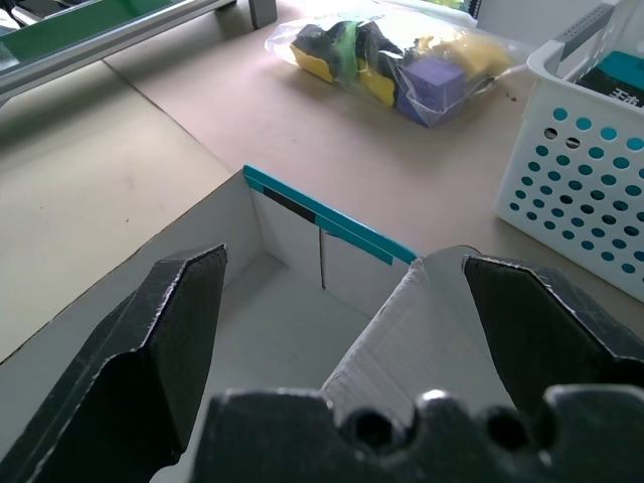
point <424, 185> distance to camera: 38 cm
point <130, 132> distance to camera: 45 cm
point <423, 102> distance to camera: 42 cm
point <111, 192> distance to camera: 39 cm
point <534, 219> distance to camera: 32 cm
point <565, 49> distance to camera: 27 cm
